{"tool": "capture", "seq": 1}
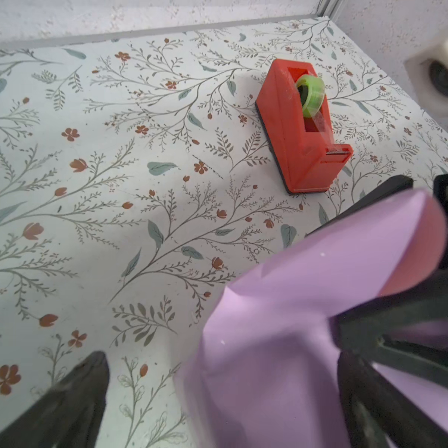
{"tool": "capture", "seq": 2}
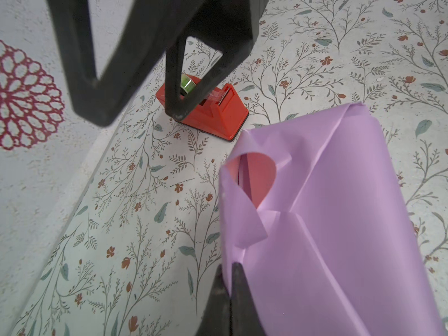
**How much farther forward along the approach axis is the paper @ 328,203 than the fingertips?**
0.8 inches

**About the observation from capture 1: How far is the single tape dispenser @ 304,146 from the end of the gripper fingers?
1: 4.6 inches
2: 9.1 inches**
2

